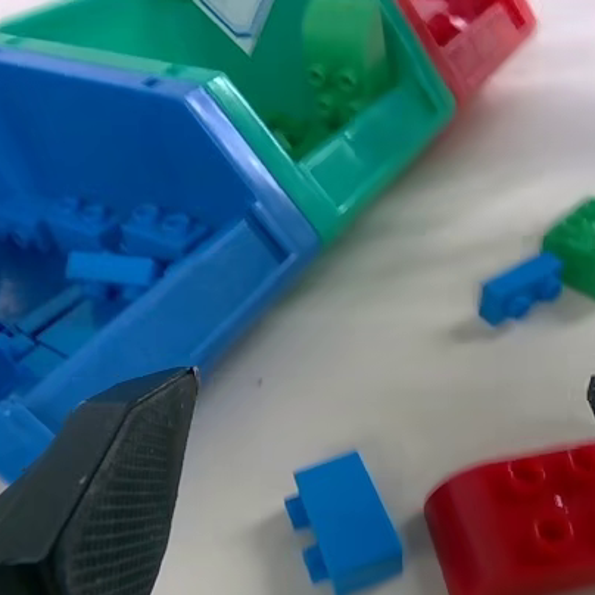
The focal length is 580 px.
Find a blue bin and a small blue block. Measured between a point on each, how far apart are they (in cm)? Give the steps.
Blue bin: at (150, 302), depth ≈ 16.6 cm
Small blue block: at (346, 523), depth ≈ 14.7 cm
Difference in the image plane ≈ 8.1 cm
Depth difference = 16.6 - 14.7 = 1.9 cm
Straight-line distance = sqrt(difference in the image plane^2 + depth difference^2) = sqrt(8.1^2 + 1.9^2) = 8.3 cm
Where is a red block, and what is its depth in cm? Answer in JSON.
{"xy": [538, 523], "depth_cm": 13.5}
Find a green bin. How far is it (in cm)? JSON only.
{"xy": [377, 142], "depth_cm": 24.2}
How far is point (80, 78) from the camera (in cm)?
20.3
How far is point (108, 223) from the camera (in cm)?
23.8
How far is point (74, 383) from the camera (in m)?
0.147
